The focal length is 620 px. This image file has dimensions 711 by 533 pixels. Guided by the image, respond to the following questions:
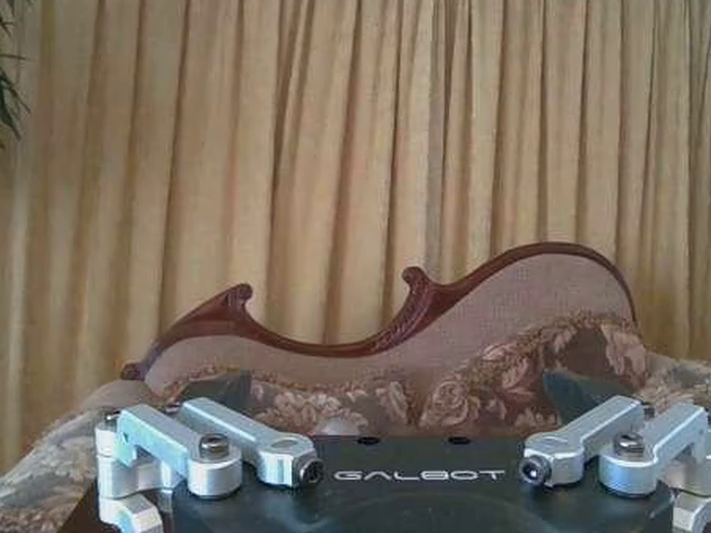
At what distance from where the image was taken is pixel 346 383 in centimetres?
187.8

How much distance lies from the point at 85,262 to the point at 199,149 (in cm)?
61.7

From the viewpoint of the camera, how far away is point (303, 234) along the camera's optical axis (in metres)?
2.541

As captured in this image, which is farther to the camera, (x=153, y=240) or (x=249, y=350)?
(x=153, y=240)

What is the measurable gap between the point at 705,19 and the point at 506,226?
4.538 ft

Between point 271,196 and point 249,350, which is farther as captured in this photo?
point 271,196

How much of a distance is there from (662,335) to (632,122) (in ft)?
3.192

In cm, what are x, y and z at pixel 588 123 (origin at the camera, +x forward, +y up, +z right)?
(273.1, 64.0, 104.4)

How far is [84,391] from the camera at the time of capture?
243.4 centimetres

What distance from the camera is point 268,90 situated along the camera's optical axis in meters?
2.463

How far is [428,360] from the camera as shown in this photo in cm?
200.8

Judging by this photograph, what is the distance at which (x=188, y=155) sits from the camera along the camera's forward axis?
2.450 metres

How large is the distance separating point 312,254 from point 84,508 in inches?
78.39

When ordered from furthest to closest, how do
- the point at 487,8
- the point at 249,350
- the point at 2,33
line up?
the point at 487,8, the point at 2,33, the point at 249,350

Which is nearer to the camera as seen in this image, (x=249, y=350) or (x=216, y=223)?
(x=249, y=350)

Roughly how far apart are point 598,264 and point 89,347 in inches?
75.72

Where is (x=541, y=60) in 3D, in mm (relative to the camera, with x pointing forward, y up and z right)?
(2690, 911, 823)

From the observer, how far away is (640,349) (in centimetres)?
189.9

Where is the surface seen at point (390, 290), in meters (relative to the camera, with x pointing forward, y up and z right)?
(2.567, -0.098, 0.143)

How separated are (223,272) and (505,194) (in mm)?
1245

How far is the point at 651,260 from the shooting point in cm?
282.1

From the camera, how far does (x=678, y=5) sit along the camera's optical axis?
9.113 ft

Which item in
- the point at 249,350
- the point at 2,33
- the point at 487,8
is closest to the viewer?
the point at 249,350
